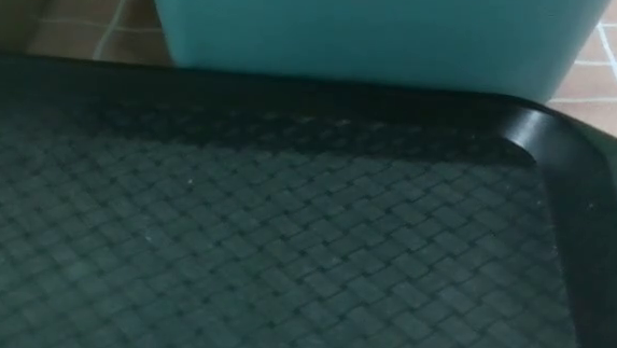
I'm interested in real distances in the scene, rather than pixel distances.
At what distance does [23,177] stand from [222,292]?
0.099 m

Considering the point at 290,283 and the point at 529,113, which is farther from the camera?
the point at 529,113

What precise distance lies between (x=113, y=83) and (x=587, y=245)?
0.202m

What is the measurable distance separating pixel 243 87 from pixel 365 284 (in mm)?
119

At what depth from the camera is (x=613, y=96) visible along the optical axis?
0.450m

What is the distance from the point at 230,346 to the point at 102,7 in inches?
9.14

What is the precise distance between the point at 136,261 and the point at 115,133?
0.259ft

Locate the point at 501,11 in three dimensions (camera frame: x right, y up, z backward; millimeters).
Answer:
(75, 63, -388)

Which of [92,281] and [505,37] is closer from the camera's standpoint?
[92,281]

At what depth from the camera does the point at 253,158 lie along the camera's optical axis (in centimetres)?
38.5

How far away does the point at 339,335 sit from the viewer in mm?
310

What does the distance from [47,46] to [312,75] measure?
0.409ft

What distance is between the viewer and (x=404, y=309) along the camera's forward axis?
32.1 centimetres

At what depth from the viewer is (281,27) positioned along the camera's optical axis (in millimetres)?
401

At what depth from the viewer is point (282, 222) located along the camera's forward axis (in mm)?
353

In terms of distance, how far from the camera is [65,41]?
1.479ft

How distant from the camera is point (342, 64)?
41.7 cm

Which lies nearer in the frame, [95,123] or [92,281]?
[92,281]

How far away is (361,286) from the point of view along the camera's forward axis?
1.079ft

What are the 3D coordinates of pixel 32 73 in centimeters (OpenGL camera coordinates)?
(-11.6, 4.2, -41.0)

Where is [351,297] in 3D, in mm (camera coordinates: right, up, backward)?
(14, -41, -324)
